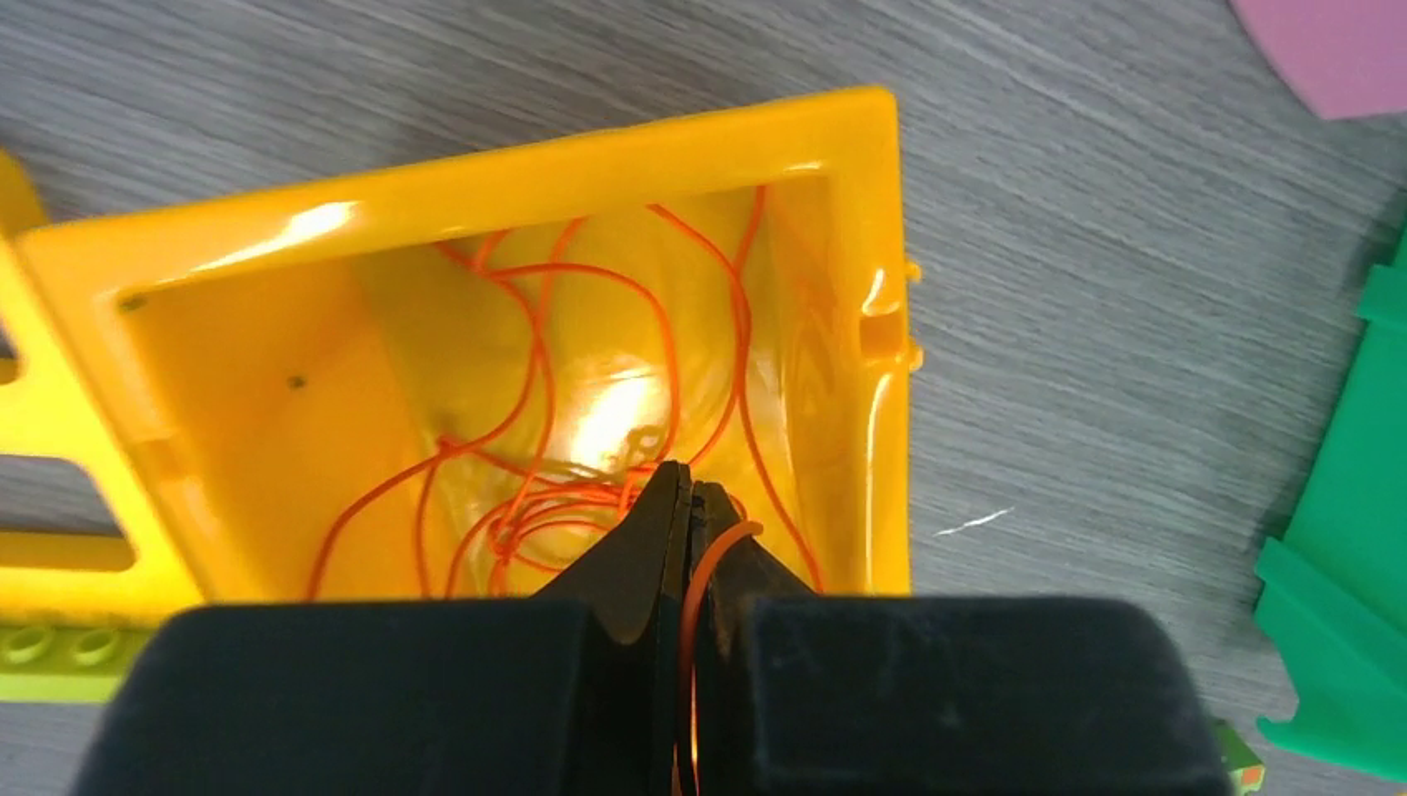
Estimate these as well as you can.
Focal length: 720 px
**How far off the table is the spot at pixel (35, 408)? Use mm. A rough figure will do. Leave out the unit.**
16

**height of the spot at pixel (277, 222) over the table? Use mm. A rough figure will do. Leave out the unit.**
79

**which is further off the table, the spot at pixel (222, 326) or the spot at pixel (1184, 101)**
spot at pixel (222, 326)

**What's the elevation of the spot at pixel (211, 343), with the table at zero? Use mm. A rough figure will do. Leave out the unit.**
64

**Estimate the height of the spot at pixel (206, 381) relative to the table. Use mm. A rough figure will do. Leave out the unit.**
68

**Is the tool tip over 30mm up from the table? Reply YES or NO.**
YES

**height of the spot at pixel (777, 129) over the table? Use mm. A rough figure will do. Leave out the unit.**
78

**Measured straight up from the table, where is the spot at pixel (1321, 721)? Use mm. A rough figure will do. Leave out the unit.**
40

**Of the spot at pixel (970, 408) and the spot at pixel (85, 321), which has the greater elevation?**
spot at pixel (85, 321)

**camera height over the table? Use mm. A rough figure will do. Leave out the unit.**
177

